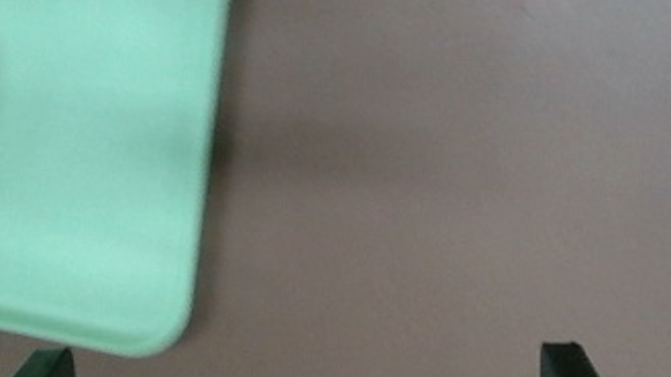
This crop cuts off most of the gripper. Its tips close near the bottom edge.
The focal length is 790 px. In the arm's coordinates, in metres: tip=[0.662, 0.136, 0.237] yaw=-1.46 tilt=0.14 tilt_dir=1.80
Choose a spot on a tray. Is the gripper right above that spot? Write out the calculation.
Tray: pixel (74, 133)
Going straight down, the gripper lands at: (401, 128)
Gap right in the picture ≈ -0.174 m
Gap up in the picture ≈ -0.005 m
Picture right, in the arm's axes = (cos(yaw), sin(yaw)) = (cos(-1.46), sin(-1.46)) = (0.111, -0.994)
Picture up, in the arm's axes = (-sin(yaw), cos(yaw)) = (0.994, 0.111)
Move = gap right * picture right + gap up * picture up = -0.174 * (0.111, -0.994) + (-0.005) * (0.994, 0.111) = (-0.024, 0.172) m
New position = tip + move = (0.662, 0.136) + (-0.024, 0.172) = (0.638, 0.308) m
Distance to move = sqrt((-0.024)^2 + 0.172^2) = 0.174 m
Lined up (within 0.02 m)? 0.174 >= 0.02, so no
